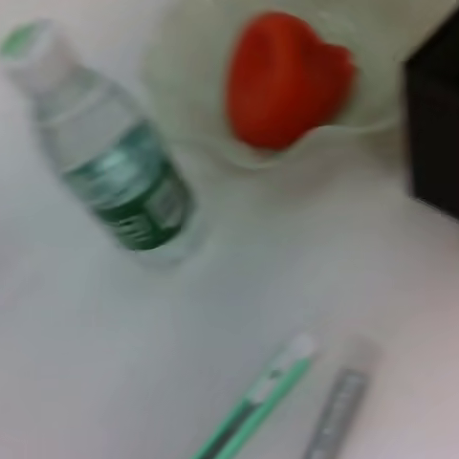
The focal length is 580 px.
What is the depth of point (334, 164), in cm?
38.3
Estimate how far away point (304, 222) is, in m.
0.369
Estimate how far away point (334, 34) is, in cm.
43.6
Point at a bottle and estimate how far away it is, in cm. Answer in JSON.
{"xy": [115, 163], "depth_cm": 30.3}
